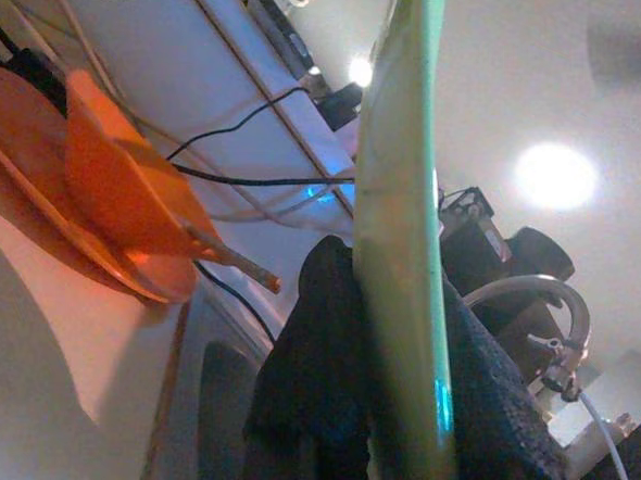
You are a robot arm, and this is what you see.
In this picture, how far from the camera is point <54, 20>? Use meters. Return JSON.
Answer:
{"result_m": 0.462}
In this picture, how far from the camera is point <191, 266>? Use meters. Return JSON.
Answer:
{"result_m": 0.402}
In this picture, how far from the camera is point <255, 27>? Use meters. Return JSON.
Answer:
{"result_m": 0.508}
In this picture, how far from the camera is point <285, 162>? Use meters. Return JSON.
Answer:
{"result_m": 0.548}
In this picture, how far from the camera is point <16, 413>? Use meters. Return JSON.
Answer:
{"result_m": 0.149}
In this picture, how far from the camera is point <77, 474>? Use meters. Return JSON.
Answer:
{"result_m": 0.152}
